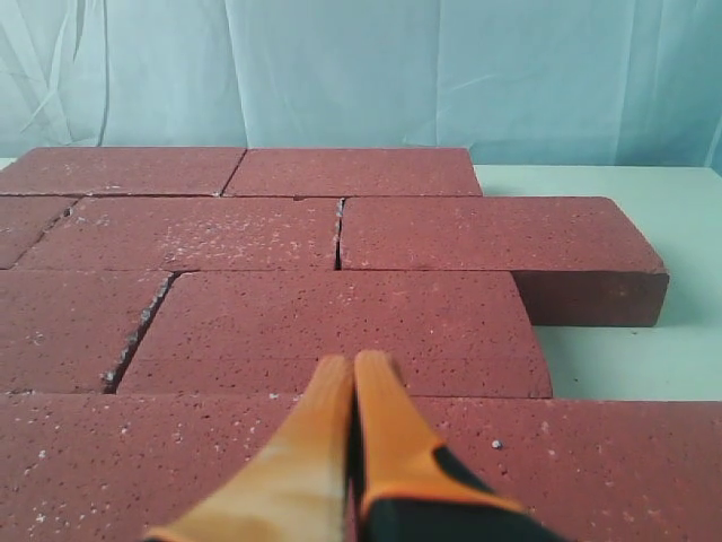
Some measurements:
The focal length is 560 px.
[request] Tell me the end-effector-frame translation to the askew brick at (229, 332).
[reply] Left 7.7 centimetres, down 9.6 centimetres and forward 20.1 centimetres
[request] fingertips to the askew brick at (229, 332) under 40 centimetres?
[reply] Yes
